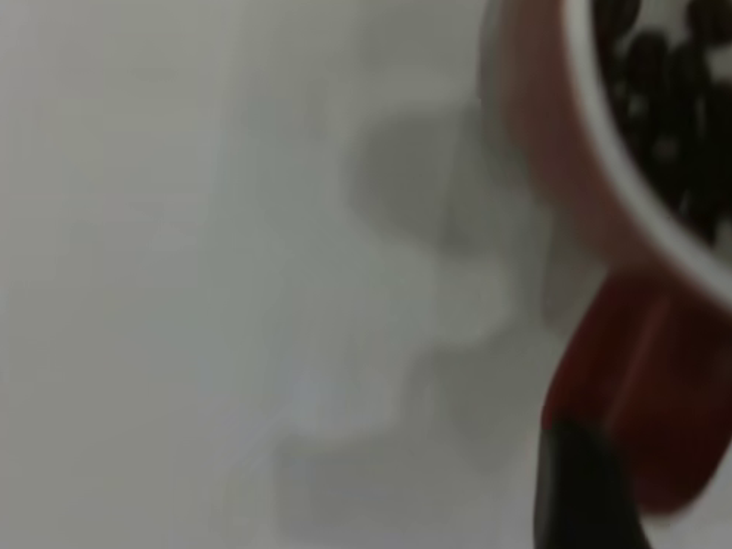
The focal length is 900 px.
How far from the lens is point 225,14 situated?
21.3cm

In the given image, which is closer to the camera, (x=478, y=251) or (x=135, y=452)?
(x=478, y=251)

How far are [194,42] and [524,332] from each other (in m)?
0.103

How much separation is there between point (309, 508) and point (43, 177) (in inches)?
4.10

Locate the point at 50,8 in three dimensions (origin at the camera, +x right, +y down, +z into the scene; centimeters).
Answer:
(-7.5, -6.3, 21.9)

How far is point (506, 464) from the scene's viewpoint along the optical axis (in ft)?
0.709

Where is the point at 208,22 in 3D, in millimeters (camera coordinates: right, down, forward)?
(-37, -59, 213)

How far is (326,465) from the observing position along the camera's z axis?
22.4 cm

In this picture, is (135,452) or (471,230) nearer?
(471,230)

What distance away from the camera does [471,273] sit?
0.694 feet

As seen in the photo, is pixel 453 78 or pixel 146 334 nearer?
pixel 453 78

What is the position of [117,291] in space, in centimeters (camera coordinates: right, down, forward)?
(-6.1, 0.4, 22.6)

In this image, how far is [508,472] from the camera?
216 millimetres

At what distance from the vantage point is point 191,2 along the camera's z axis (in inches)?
8.40

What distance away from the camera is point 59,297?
22.9 cm

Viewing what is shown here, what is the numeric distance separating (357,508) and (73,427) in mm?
75

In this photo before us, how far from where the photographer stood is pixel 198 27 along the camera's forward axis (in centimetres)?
21.4

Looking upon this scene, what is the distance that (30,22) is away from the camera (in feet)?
0.723

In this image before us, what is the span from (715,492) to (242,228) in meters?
0.128

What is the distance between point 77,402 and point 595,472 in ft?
0.531

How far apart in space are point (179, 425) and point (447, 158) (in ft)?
0.309
